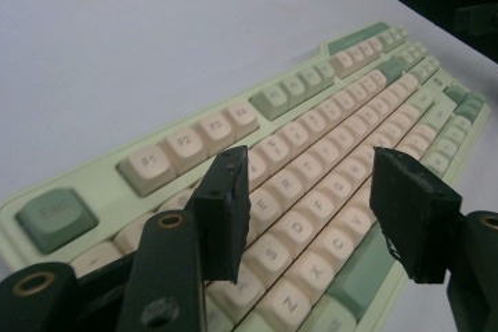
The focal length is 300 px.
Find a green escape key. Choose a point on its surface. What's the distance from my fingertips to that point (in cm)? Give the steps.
Where the fingertips would meet: at (307, 171), depth ≈ 11.2 cm
Green escape key: at (54, 219), depth ≈ 10.3 cm
Ahead = object depth - fingertip depth = 10.3 - 11.2 = -0.9 cm
Right of the fingertips ≈ -8.8 cm
Down from the fingertips ≈ 1.6 cm
Total distance = √(ahead² + right² + down²) = √((-0.9)² + (-8.8)² + 1.6²) = 9.0 cm
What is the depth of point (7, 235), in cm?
10.4
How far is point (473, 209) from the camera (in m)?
0.238
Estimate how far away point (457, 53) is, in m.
0.425
